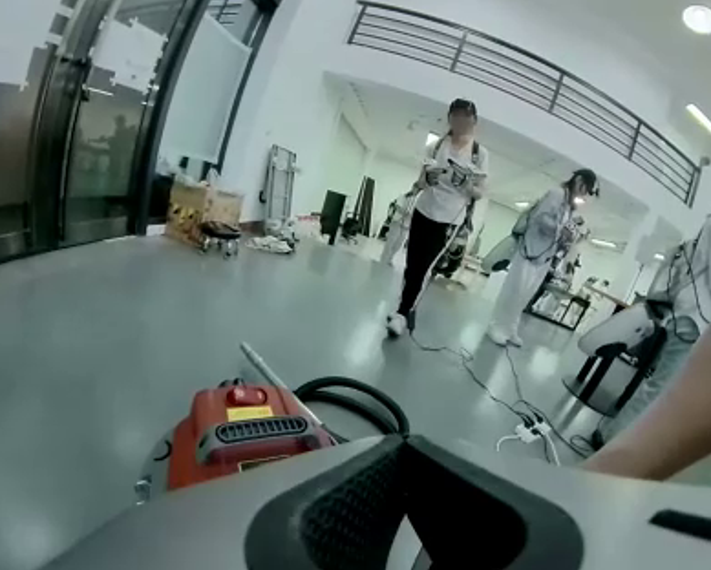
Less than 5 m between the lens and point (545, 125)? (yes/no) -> Yes.
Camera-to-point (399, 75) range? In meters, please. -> 3.18 m.
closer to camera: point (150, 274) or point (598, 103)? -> Point (150, 274).
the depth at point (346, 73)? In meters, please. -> 3.29 m.
